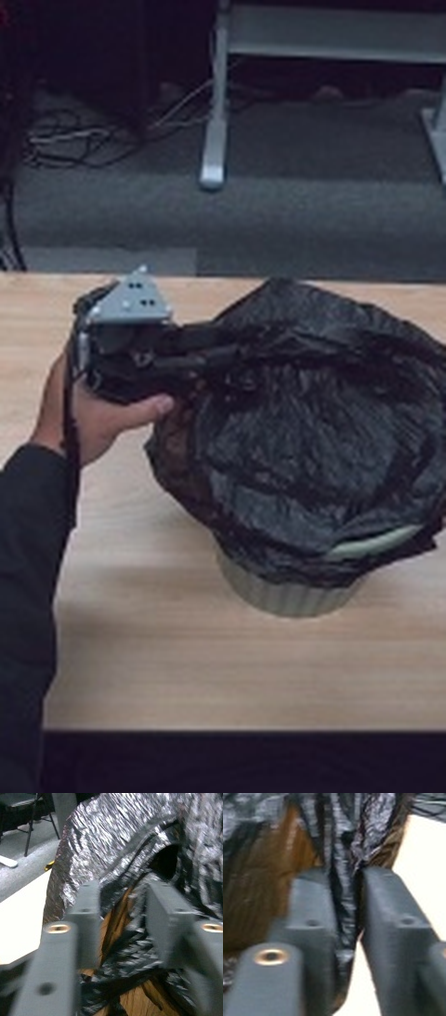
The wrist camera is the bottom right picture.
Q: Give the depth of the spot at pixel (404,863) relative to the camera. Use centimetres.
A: Roughly 42cm
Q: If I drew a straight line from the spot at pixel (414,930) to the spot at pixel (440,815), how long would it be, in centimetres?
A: Roughly 188cm
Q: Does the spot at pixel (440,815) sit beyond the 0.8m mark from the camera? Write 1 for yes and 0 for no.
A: 1
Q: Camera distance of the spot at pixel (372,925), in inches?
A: Roughly 3in
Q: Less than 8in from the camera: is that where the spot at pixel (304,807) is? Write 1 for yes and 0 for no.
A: 1
